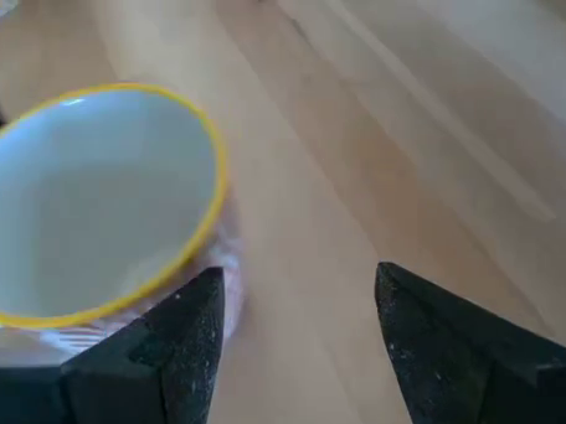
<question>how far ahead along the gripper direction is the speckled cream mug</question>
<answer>54 mm more.</answer>
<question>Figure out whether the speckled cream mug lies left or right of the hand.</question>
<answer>Looks like left.</answer>
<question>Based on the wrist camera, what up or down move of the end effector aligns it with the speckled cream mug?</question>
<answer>Moving 22 mm up aligns it.</answer>
